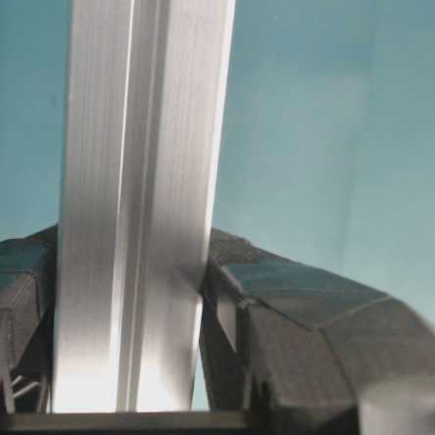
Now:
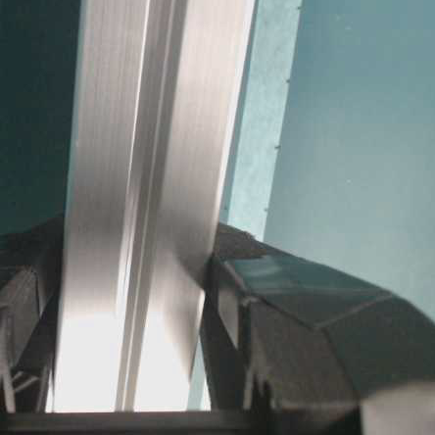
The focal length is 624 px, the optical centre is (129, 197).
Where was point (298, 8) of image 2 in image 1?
[154, 59]
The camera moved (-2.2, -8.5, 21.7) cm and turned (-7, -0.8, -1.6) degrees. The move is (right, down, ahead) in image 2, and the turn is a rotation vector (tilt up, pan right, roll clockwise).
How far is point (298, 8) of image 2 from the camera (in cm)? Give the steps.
Match in image 1: (154, 59)
Lens distortion: small
Corrected for the turn = (154, 59) rotated by (7, 0.8, 1.6) degrees = (169, -23)
Shift in x = 169 − 298 = -129 px
Pixels from centre = 169 − 129 = 40 px
Depth = (focal length × move right − pixels from centre × move ahead) / shift = (624 × (-2.2) − 40 × 21.7) / (-129) = (-1372.8 − 868) / (-129) = -2240.8 / (-129) = 17.4 cm
